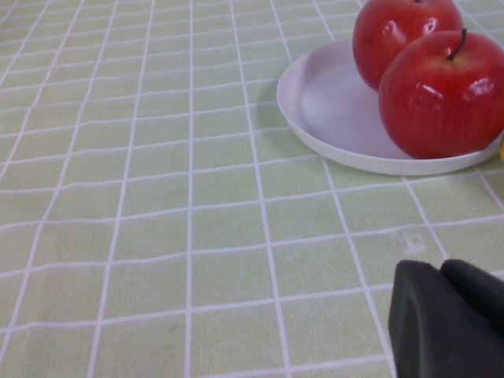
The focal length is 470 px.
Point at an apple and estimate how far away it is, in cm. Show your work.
Position in the image: (441, 94)
Opposite edges: (441, 31), (441, 157)
Size in the image = 157 - 31 = 126 px
Real size: about 7.8 cm
Depth = focal length * real size / size in the image = 470 * 7.8 / 126 = 29.1 cm
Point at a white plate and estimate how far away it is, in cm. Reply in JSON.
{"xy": [323, 103], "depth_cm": 39.4}
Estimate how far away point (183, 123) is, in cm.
40.0
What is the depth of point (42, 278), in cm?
29.0
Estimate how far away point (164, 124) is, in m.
0.40
